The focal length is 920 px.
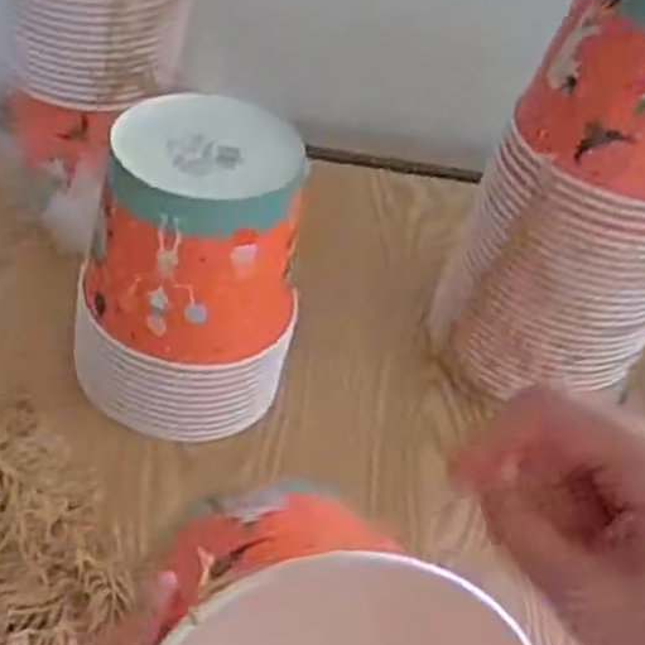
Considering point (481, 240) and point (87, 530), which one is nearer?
point (87, 530)

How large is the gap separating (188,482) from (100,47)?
362 millimetres

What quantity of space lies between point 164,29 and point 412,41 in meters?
0.225

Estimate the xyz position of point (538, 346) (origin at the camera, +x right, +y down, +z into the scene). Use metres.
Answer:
(0.162, 0.018, 0.751)

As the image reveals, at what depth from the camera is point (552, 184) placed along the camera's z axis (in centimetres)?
67.2

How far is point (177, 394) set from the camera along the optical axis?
2.194 ft

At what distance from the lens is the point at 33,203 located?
79.0cm

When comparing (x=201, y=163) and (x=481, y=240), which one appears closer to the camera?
(x=201, y=163)

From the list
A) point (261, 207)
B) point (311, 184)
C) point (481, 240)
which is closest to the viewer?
point (261, 207)

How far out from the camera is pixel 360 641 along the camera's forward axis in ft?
1.501

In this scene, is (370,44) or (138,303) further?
(370,44)

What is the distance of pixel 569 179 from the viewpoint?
66.3 centimetres

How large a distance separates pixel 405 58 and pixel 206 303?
356mm

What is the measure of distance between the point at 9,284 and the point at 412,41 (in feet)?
1.367

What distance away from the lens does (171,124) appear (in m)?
0.625

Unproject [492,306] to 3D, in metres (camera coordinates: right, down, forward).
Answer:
(0.129, -0.013, 0.755)

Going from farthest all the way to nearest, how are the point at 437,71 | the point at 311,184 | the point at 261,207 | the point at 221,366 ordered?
the point at 311,184, the point at 437,71, the point at 221,366, the point at 261,207

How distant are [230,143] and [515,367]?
30.0 centimetres

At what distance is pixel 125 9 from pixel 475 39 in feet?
1.022

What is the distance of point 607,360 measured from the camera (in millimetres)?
773

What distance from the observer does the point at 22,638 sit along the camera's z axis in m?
0.511

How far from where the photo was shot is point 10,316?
733 millimetres

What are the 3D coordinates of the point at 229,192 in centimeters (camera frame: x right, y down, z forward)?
(-6.0, -8.3, 58.4)
